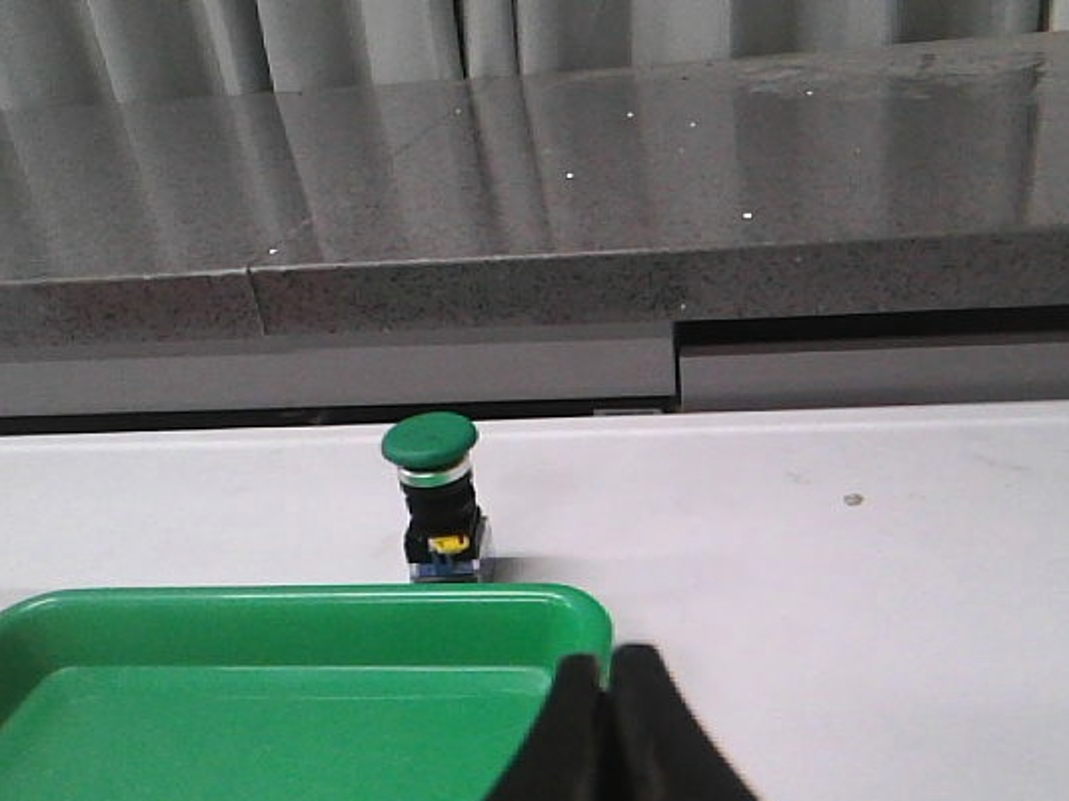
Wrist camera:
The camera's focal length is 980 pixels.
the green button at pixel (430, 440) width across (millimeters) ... 36
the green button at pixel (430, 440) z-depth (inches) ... 15
